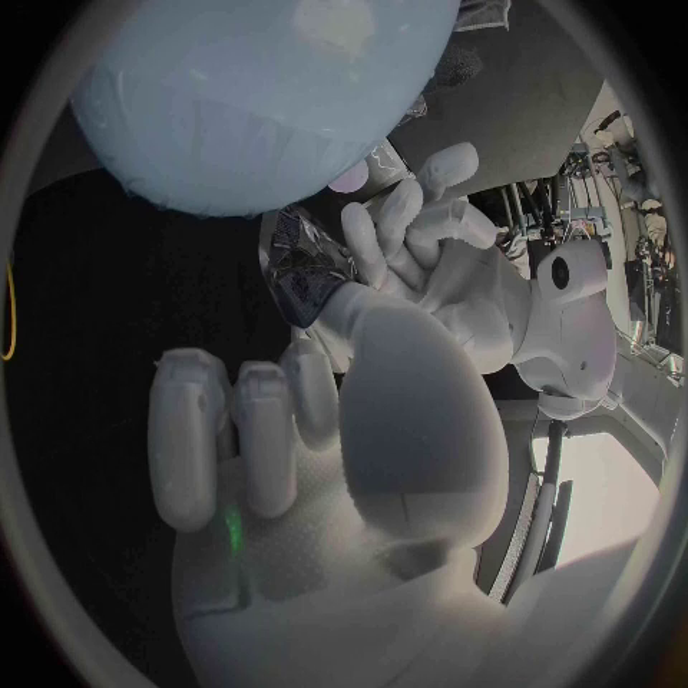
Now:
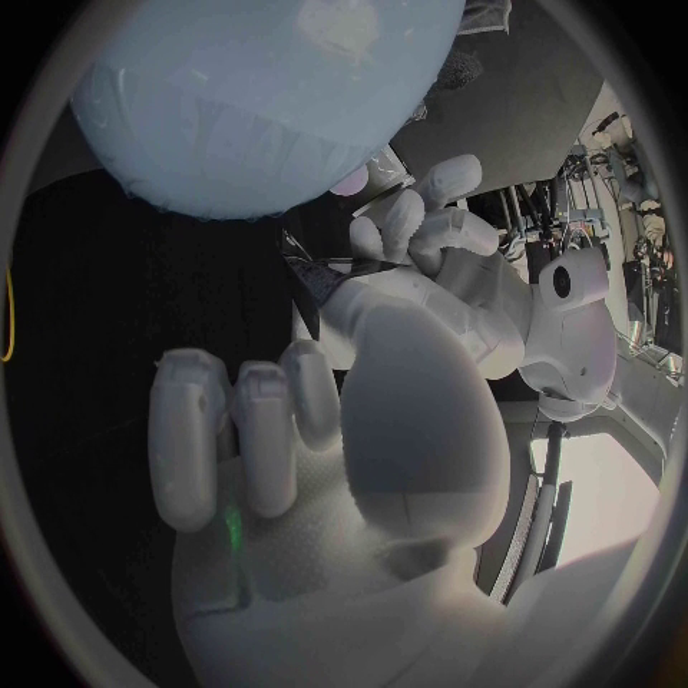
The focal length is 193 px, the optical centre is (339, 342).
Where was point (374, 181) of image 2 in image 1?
[375, 178]
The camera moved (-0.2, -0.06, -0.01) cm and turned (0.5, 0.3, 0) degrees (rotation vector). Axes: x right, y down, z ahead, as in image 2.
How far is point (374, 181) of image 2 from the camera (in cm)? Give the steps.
Match in image 1: (375, 178)
Lens distortion: too large to triangulate
Depth by eye ~ 33.2 cm
